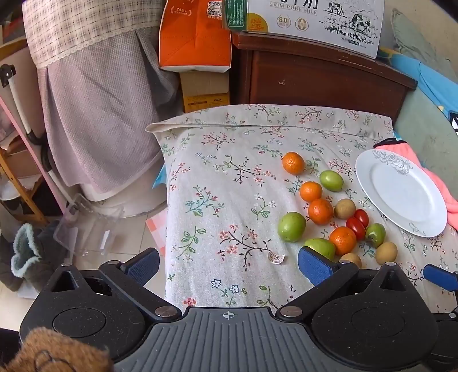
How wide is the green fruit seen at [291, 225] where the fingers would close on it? 28mm
